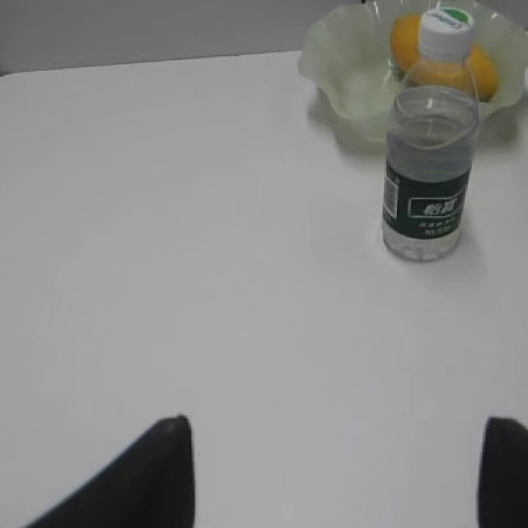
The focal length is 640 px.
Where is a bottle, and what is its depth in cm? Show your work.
Position in the image: (434, 118)
Edges: (389, 128), (474, 139)
Apparent size = sqrt((474 - 389)^2 + (139 - 128)^2) = 86 px
Actual size: about 5.4 cm
Distance = focal length * actual size / apparent size = 640 * 5.4 / 86 = 40.2 cm
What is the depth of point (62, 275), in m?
0.482
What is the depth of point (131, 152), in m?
0.581
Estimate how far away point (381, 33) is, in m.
0.635
